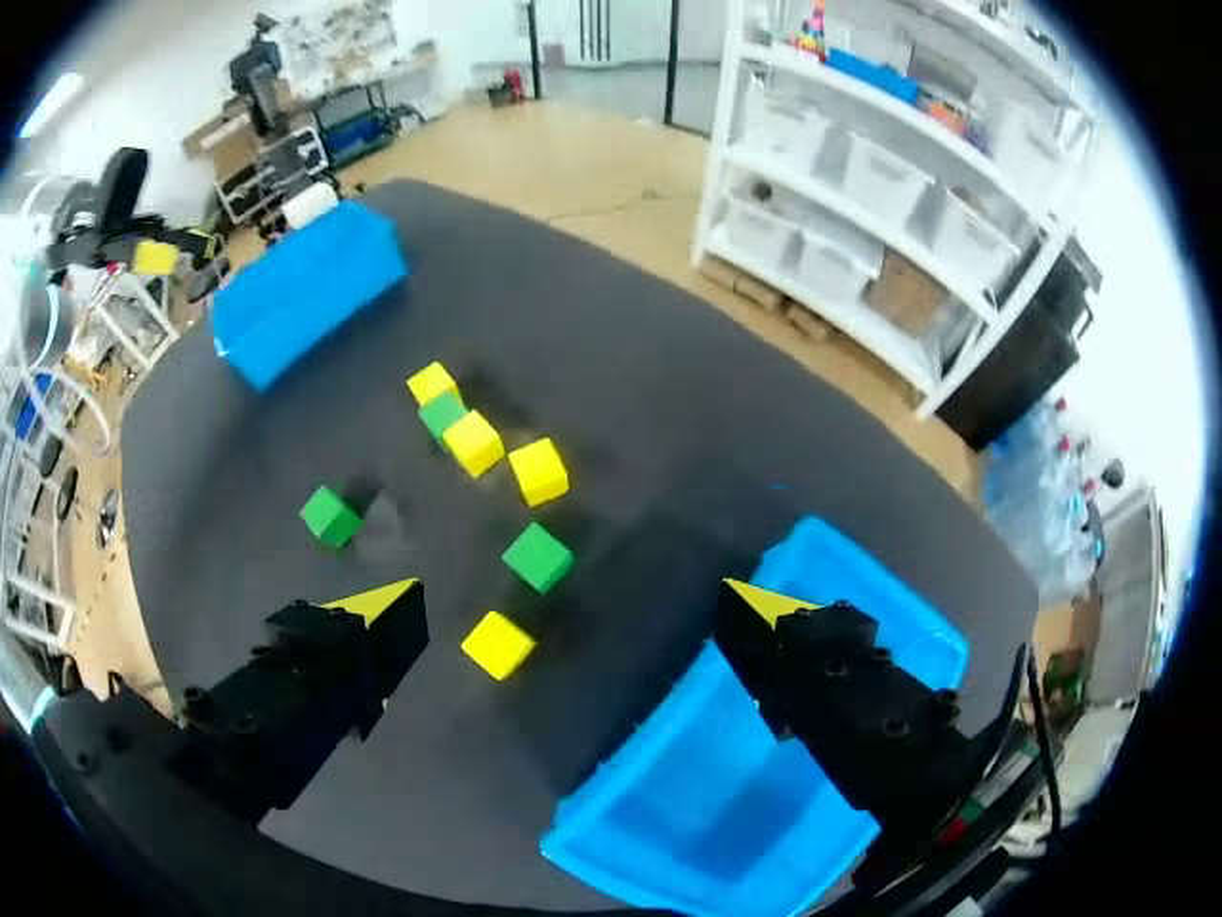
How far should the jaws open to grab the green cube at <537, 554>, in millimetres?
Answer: 34
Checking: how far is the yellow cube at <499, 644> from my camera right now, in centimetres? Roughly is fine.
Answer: 20
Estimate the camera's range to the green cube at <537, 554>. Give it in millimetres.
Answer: 228
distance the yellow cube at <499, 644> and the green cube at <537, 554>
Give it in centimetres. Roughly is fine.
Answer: 6
